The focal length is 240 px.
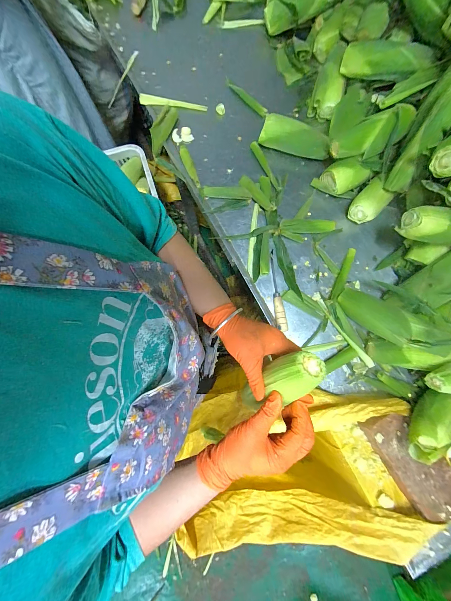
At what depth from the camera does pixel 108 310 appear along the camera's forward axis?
0.683 ft

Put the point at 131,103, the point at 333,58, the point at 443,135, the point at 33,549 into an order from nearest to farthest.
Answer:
the point at 33,549 < the point at 443,135 < the point at 333,58 < the point at 131,103

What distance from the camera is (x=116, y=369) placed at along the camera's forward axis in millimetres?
214

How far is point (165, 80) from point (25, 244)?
831 mm

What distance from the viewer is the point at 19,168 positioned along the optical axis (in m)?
0.159

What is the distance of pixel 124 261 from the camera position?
23.6cm

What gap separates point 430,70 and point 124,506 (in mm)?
925

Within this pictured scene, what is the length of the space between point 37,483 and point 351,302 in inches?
23.41

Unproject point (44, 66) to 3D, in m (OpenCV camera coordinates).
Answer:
(-0.466, -0.606, 0.632)

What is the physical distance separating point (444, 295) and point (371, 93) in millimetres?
534

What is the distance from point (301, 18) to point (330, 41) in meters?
0.137

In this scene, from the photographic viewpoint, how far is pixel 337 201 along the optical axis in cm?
66.4

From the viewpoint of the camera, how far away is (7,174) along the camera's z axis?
0.155 meters

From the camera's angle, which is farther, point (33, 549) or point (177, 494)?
point (177, 494)

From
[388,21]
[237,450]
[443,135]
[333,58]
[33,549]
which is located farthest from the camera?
[333,58]

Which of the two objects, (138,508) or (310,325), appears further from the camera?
(310,325)

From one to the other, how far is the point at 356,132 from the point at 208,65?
489 mm

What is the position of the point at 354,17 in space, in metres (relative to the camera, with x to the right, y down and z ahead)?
(0.327, -0.718, 0.621)

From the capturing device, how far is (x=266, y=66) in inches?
27.60

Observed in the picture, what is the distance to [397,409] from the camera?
0.523 meters

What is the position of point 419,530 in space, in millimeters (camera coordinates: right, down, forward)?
(397, 469, 500)

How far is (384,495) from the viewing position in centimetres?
55.1
